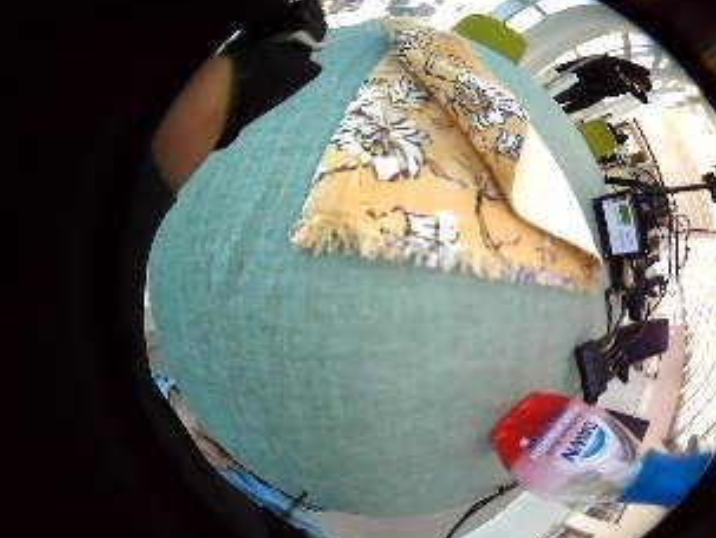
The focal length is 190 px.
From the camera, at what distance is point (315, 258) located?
0.119 meters

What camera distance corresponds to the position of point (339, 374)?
113 mm

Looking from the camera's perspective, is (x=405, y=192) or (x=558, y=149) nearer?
(x=405, y=192)

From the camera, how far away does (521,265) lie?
12.1 cm

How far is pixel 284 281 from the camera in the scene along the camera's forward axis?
0.382ft

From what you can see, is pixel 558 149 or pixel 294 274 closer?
pixel 294 274

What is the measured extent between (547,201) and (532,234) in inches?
2.10

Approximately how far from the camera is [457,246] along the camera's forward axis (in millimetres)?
121

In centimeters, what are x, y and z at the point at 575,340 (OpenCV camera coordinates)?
(25.6, 9.7, 11.6)

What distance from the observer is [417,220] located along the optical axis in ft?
0.396

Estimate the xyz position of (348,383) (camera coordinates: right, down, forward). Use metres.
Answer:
(-0.011, 0.073, 0.113)

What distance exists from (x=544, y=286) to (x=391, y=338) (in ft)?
0.511

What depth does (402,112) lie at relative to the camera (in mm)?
126

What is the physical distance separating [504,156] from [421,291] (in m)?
0.121

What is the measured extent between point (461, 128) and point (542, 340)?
22.0 centimetres

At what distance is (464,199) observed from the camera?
0.405 ft

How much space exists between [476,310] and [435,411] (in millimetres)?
86

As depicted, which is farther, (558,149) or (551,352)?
(558,149)

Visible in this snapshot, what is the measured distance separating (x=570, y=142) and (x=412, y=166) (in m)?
0.429

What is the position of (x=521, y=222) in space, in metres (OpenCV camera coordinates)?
(0.140, -0.043, 0.124)

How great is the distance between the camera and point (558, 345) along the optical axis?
116mm
